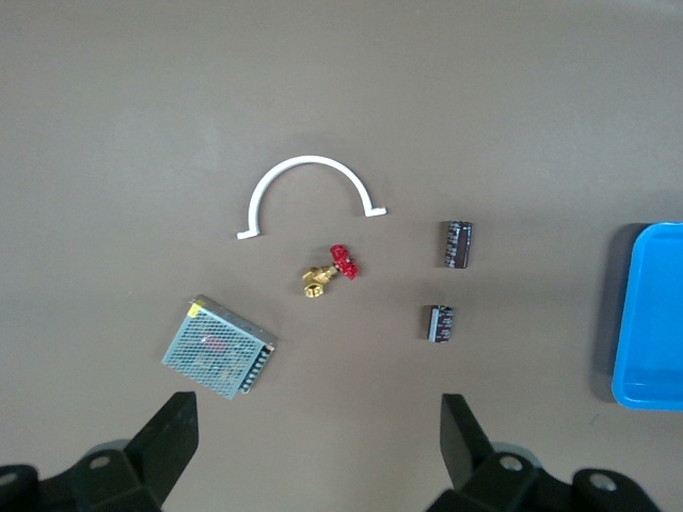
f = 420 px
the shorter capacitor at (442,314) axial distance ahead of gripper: 15.5 inches
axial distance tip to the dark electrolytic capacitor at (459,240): 15.1 inches
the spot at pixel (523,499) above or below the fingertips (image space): Below
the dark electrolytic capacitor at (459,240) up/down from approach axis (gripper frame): 2.2 inches up
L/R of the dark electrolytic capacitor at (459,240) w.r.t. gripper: Right
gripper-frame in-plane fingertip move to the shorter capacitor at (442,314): 5.6 inches right, 1.8 inches down
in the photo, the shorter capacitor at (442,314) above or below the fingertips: Above
